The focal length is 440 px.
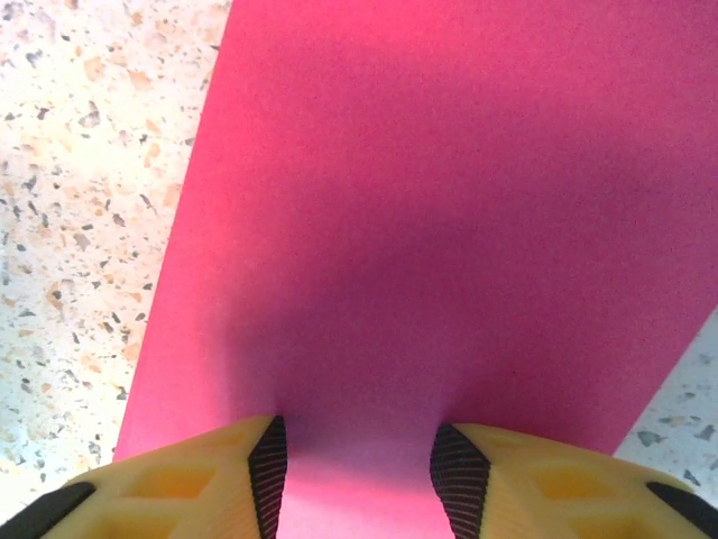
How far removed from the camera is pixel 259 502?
7.3 cm

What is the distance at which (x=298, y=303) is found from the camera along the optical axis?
3.40 inches

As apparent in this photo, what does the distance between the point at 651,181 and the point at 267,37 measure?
0.227 feet

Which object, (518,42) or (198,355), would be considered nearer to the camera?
(518,42)

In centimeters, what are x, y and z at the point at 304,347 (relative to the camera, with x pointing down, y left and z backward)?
(1.5, 1.1, -8.9)

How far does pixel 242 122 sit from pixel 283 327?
39mm

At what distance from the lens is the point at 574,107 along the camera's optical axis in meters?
0.071

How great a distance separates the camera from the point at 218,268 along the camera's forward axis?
0.087m

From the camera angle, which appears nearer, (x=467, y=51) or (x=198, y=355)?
(x=467, y=51)

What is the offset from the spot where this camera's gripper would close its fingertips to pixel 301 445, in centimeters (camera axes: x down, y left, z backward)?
(0.2, 1.4, -0.2)

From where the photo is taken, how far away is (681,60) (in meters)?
0.067

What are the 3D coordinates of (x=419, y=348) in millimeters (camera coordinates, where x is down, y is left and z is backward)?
(14, -11, -86)

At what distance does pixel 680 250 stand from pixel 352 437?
0.071m

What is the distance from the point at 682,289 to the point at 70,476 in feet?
0.456

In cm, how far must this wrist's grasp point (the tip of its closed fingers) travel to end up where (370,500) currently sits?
1.5

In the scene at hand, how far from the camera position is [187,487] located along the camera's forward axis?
2.79 inches

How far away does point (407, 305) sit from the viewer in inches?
3.29

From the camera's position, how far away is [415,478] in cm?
9.2

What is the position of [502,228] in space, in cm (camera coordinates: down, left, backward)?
(-0.8, -2.5, -7.8)

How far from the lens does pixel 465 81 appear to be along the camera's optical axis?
2.85 inches

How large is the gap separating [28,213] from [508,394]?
104mm

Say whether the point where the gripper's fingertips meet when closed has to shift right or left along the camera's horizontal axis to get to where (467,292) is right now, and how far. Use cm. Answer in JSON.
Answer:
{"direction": "right", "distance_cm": 1.8}

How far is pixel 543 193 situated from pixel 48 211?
0.316ft
